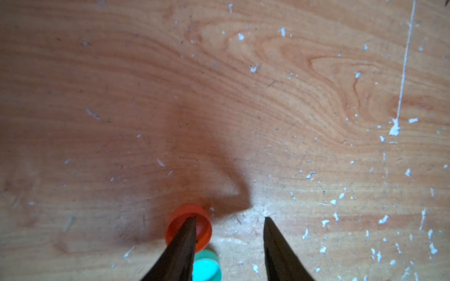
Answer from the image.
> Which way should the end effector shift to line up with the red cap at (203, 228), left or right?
left
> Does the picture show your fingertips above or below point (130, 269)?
above
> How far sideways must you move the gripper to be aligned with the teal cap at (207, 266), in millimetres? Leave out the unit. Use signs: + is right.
-13
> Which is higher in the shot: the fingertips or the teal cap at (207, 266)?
the fingertips
